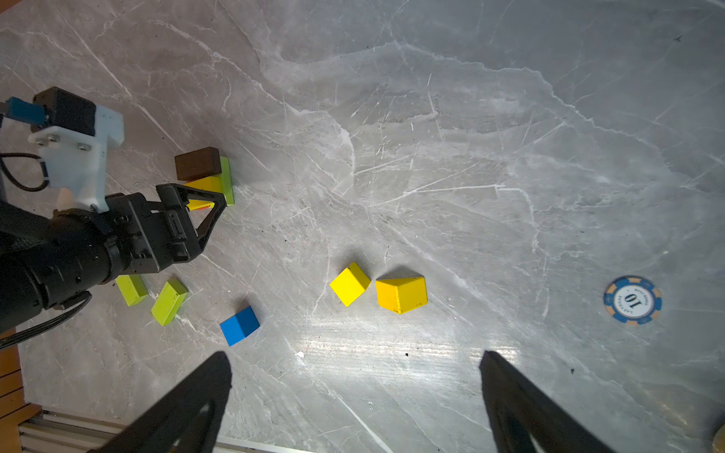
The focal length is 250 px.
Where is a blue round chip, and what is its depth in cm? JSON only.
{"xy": [633, 298], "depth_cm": 22.7}
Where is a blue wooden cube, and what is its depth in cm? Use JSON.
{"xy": [242, 323], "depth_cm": 32.2}
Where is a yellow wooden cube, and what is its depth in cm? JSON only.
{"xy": [351, 284], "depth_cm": 27.1}
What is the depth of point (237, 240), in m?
0.346
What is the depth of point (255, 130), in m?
0.330
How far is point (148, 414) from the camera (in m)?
0.066
